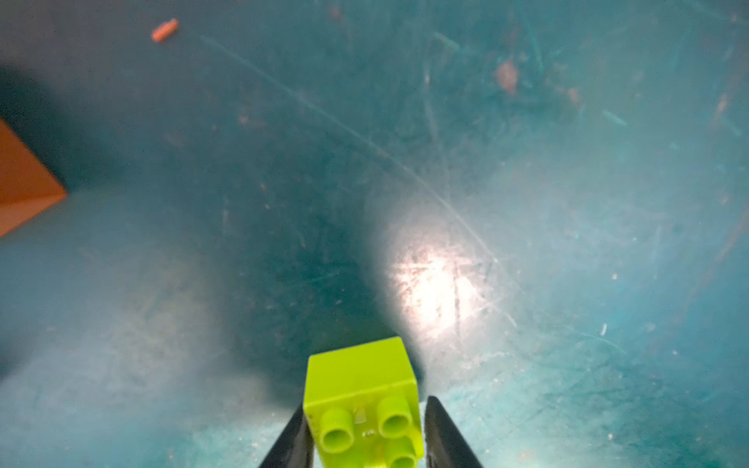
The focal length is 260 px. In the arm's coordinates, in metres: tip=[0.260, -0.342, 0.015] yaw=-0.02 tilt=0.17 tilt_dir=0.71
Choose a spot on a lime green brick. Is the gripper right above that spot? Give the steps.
Lime green brick: pixel (360, 389)
Going straight down, the gripper lands at: (371, 394)
Error right in the image ≈ -0.004 m
Error up in the image ≈ 0.020 m
Image right, in the arm's axes = (cos(yaw), sin(yaw)) = (cos(-0.02), sin(-0.02)) = (1.000, -0.020)
Image up, in the arm's axes = (-sin(yaw), cos(yaw)) = (0.020, 1.000)
Move = error right × image right + error up × image up = -0.004 × (1.000, -0.020) + 0.020 × (0.020, 1.000) = (-0.004, 0.020) m
Goal = tip + move = (0.260, -0.342) + (-0.004, 0.020) = (0.256, -0.322) m
Distance to move = √((-0.004)² + 0.020²) = 0.02040 m
Lined up (within 0.02 m)? 0.02040 ≥ 0.02, so no
